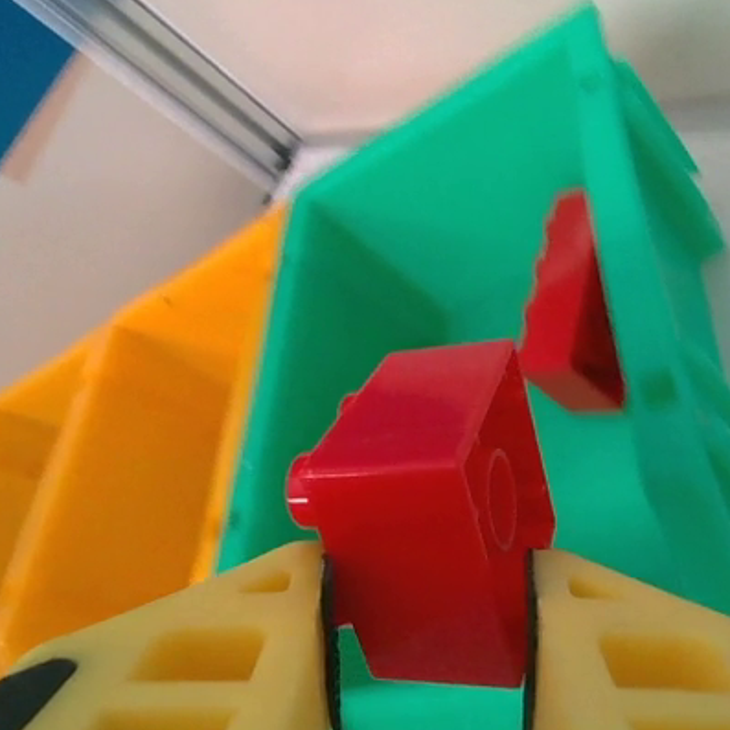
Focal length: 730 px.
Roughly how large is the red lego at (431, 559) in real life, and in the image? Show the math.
Actual size ≈ 4.3 cm
Opposite edges: (388, 357), (458, 684)
Apparent size = sqrt((458 - 388)^2 + (684 - 357)^2) = 334 px
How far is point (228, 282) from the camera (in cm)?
28.1
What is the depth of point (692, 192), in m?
0.194
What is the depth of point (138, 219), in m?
0.501
